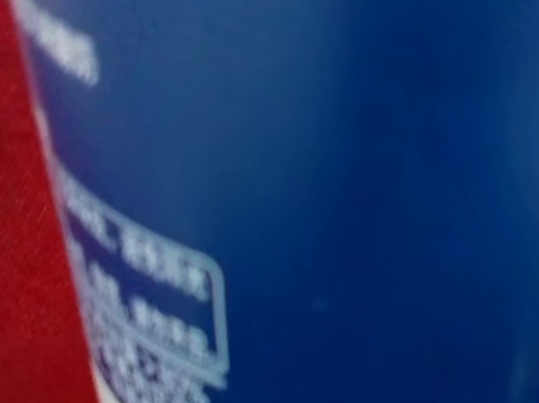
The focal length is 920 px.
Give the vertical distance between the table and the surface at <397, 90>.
Approx. 33.7 centimetres.

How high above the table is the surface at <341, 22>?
Approx. 33.9 centimetres.

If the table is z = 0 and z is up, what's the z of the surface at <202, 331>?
Approx. 32.4 centimetres.

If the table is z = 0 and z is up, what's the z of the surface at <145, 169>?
Approx. 32.9 centimetres.

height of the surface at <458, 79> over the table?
Approx. 33.7 centimetres.

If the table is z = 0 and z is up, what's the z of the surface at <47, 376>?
Approx. 0.0 centimetres.

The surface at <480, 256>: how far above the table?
Approx. 33.1 centimetres.

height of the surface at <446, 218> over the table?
Approx. 33.2 centimetres.

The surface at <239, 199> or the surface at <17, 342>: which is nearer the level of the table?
The surface at <17, 342>.

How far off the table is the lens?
Approx. 38.1 centimetres.

